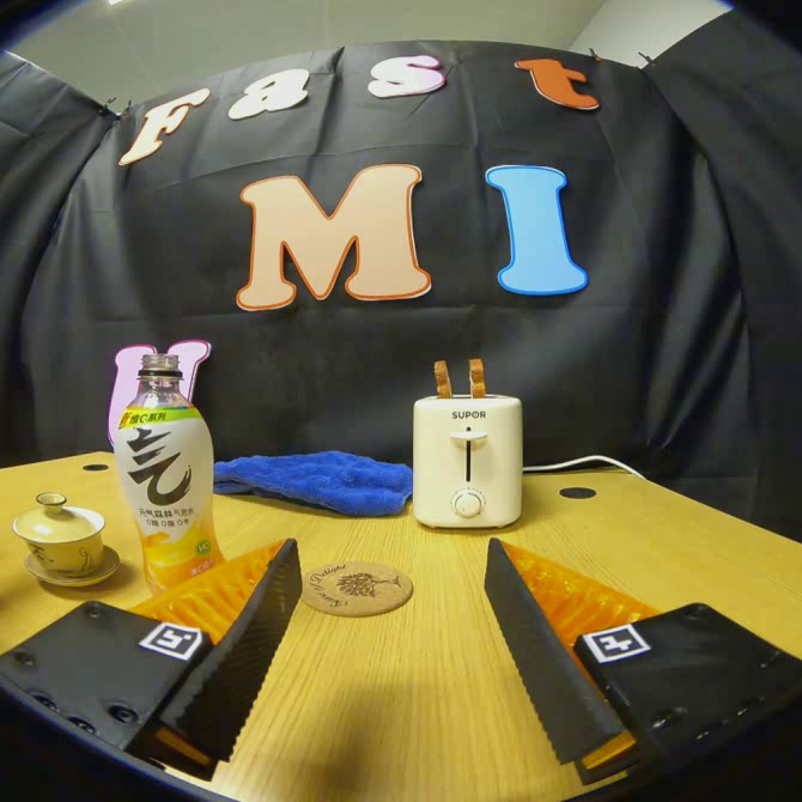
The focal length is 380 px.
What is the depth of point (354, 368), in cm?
77.4
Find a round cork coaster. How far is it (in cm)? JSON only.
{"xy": [346, 588], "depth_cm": 28.1}
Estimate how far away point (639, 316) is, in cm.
71.4
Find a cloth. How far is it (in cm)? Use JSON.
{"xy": [346, 482], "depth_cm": 53.4}
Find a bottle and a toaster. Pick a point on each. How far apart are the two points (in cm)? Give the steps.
Bottle: at (165, 459), depth ~ 19.5 cm
Toaster: at (468, 429), depth ~ 41.4 cm
Difference across the image ~ 21.4 cm
Depth difference = 41.4 - 19.5 = 21.9 cm
Total distance = sqrt(difference across the image**2 + depth difference**2) = sqrt(21.4**2 + 21.9**2) = 30.6 cm
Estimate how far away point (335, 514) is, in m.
0.49
